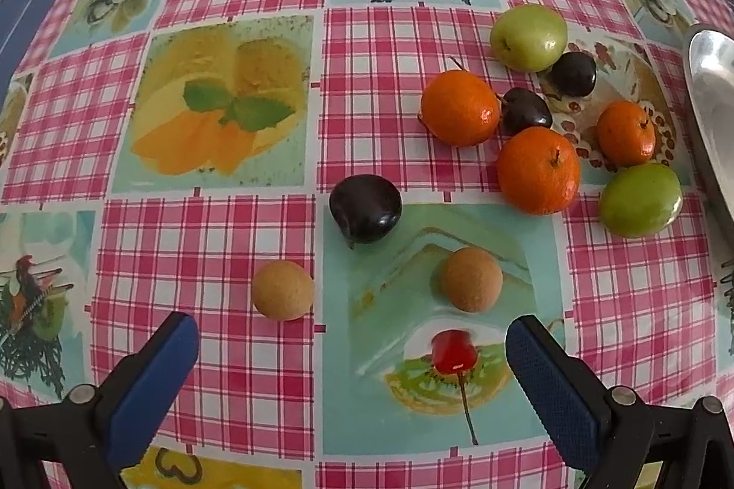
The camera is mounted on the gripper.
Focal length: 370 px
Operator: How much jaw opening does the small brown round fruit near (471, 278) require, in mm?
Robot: About 25 mm, judging by the image.
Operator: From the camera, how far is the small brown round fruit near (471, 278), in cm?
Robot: 14.1 cm from the camera.
